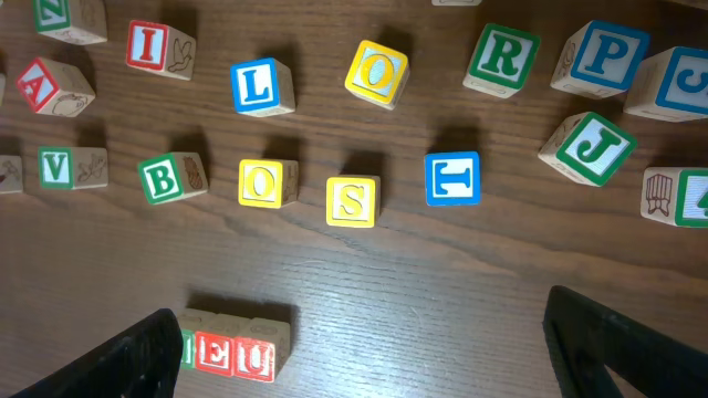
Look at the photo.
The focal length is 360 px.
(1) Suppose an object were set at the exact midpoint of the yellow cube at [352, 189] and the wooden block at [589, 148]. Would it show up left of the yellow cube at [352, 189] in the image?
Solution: no
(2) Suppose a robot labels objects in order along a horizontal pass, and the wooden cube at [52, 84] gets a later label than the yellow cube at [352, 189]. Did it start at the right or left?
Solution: right
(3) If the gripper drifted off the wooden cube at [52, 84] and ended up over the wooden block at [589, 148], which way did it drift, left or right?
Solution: right
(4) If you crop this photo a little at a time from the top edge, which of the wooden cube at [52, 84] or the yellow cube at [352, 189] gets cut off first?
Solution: the wooden cube
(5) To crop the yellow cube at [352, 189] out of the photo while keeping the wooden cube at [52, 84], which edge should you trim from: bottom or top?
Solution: bottom
